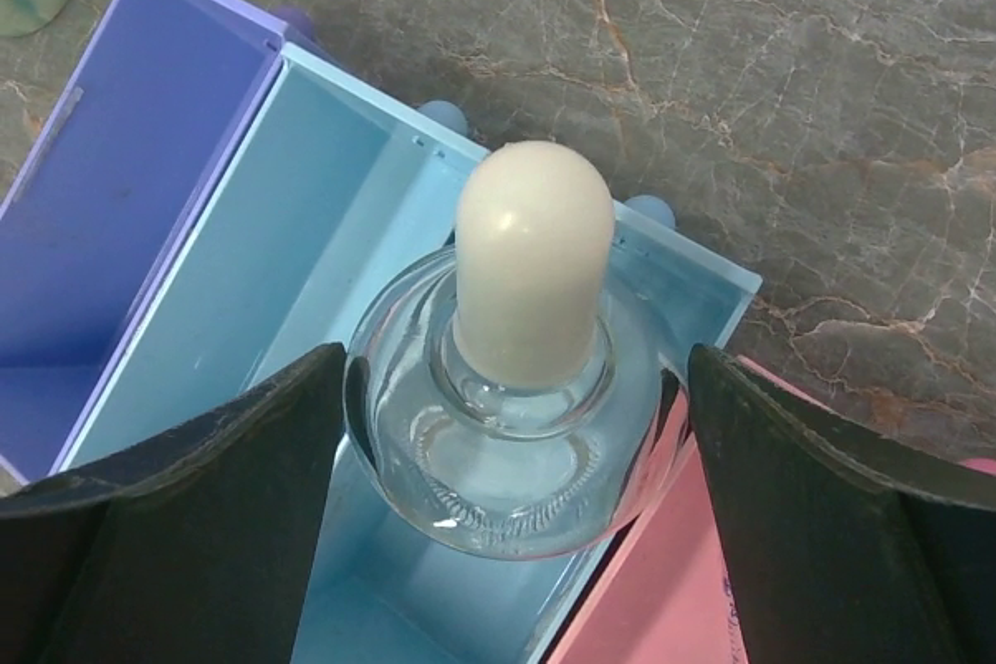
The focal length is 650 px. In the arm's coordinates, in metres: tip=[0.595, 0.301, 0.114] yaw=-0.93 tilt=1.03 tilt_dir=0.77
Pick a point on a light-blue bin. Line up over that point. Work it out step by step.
Light-blue bin: at (339, 187)
Spot straight below the gripper: (518, 358)
Gap right in the picture ≈ -0.087 m
Gap up in the picture ≈ 0.066 m
Picture right, in the arm's axes = (cos(yaw), sin(yaw)) = (cos(-0.93), sin(-0.93)) = (0.598, -0.802)
Picture up, in the arm's axes = (-sin(yaw), cos(yaw)) = (0.802, 0.598)
Move = gap right · picture right + gap up · picture up = -0.087 · (0.598, -0.802) + 0.066 · (0.802, 0.598) = (0.001, 0.109) m
New position = tip + move = (0.595, 0.301) + (0.001, 0.109) = (0.596, 0.410) m
Length of the move = √(0.001² + 0.109²) = 0.109 m
Lined up before moving (within 0.02 m)? 0.109 ≥ 0.02, so no
